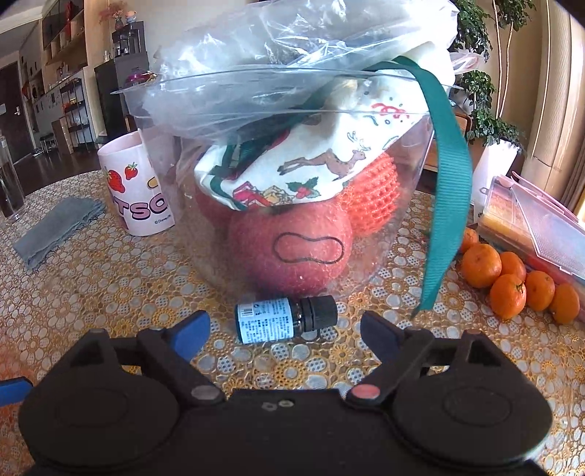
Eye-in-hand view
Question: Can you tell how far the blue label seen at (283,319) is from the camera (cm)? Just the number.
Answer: 15.0

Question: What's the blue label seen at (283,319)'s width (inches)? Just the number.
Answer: 1.2

